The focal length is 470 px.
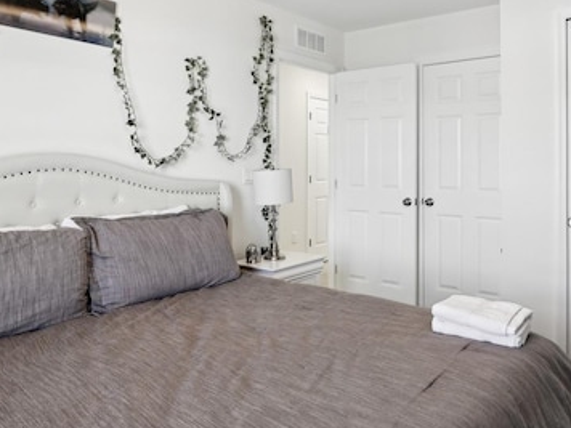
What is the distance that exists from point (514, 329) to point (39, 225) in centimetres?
214

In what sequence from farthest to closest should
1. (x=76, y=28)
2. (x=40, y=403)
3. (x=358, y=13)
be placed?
1. (x=358, y=13)
2. (x=76, y=28)
3. (x=40, y=403)

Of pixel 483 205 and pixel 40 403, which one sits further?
pixel 483 205

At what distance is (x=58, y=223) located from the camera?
245 cm

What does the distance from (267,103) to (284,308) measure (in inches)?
76.7

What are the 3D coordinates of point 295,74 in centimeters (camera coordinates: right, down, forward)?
(13, -159, 516)

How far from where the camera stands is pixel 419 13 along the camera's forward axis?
3594 mm

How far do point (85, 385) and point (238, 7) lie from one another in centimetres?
270

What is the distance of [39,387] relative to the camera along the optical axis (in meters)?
1.47

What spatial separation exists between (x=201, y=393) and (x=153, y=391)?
14 cm

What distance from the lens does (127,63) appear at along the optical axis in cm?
276

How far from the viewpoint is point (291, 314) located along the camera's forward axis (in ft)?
6.58

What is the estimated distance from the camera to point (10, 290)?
1863 mm

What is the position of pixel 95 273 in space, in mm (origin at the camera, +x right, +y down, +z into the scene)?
(-800, 242, 2164)

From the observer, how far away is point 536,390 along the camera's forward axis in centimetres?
141

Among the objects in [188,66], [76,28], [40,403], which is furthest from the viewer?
[188,66]

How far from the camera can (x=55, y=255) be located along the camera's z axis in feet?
6.59

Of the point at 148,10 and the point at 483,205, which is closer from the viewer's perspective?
the point at 148,10

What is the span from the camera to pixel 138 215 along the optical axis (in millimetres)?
2579

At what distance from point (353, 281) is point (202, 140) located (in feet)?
6.32

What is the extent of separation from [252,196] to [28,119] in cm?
156

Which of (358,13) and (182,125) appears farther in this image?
(358,13)

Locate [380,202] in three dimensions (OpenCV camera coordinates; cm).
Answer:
(84, -11, 399)
